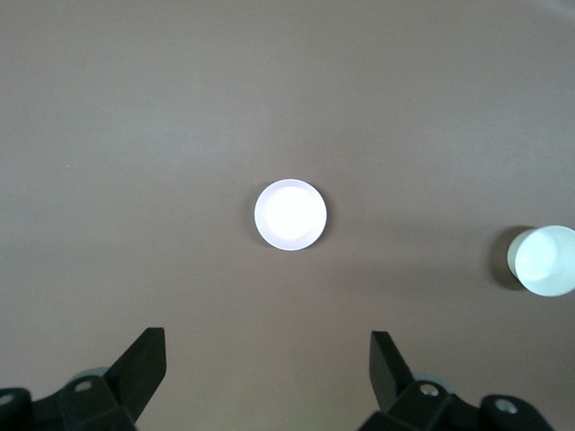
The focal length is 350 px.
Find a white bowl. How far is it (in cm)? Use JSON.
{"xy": [290, 215], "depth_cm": 62.2}
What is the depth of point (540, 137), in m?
0.592
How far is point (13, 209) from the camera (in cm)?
63.9
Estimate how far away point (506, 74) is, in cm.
58.2
